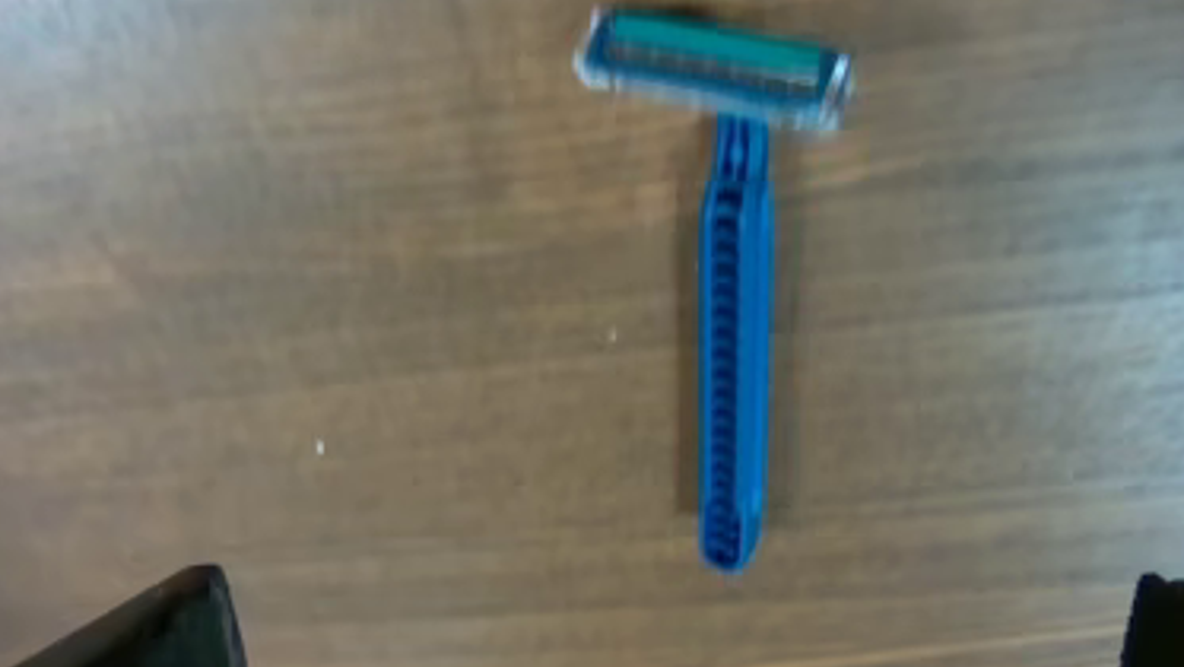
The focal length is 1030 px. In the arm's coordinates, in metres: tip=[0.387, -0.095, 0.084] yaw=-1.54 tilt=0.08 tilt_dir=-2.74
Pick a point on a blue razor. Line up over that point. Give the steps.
Blue razor: at (769, 84)
Where the gripper would land: (695, 195)
Error right in the image ≈ 0.011 m
Error up in the image ≈ 0.023 m
Image right, in the arm's axes = (cos(yaw), sin(yaw)) = (cos(-1.54), sin(-1.54)) = (0.031, -1.000)
Image up, in the arm's axes = (-sin(yaw), cos(yaw)) = (1.000, 0.031)
Move = error right × image right + error up × image up = 0.011 × (0.031, -1.000) + 0.023 × (1.000, 0.031) = (0.023, -0.010) m
Goal = tip + move = (0.387, -0.095) + (0.023, -0.010) = (0.410, -0.105) m
Length of the move = √(0.023² + (-0.010)²) = 0.025 m
Lined up to begin with (within 0.02 m)? 0.025 ≥ 0.02, so no
